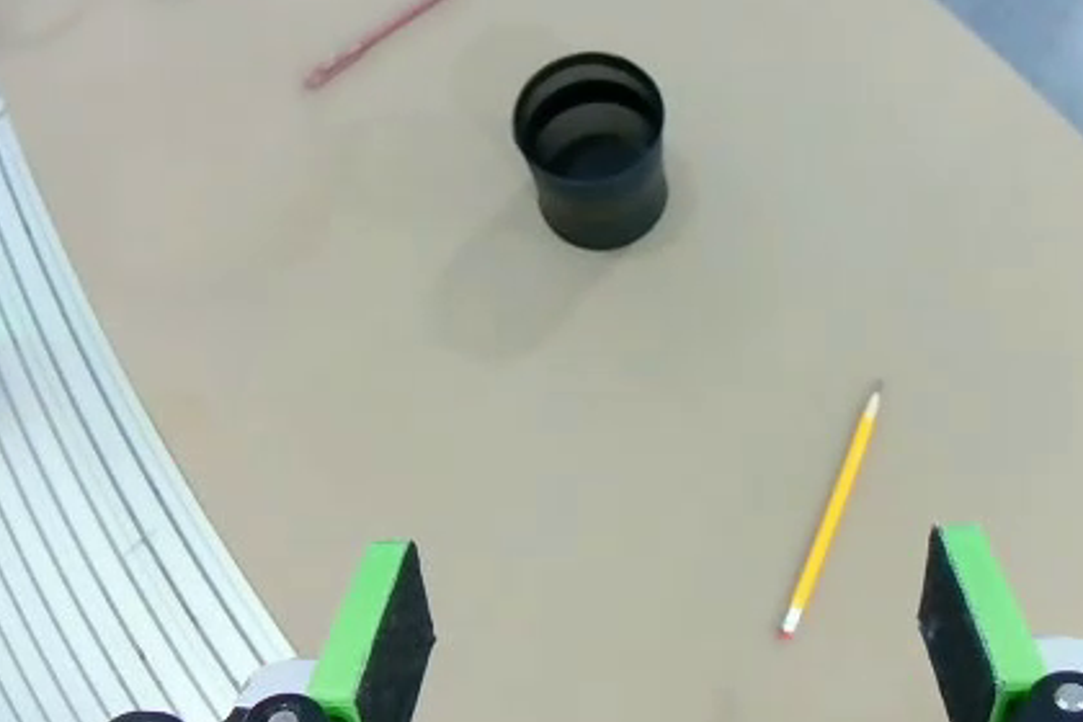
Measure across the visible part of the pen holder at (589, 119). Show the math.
Real size: about 11.8 cm
Edges: (586, 52), (593, 248)
Size in pixels = sqrt((593 - 586)^2 + (248 - 52)^2) = 196 px
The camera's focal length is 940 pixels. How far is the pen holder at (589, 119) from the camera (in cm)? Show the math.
Depth = focal length * real size / size in pixels = 940 * 11.8 / 196 = 56.6 cm
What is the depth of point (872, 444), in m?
0.534
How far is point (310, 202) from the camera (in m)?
0.593
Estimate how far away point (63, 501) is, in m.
0.664
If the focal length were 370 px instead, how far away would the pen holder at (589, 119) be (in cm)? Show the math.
Depth = focal length * real size / size in pixels = 370 * 11.8 / 196 = 22.3 cm
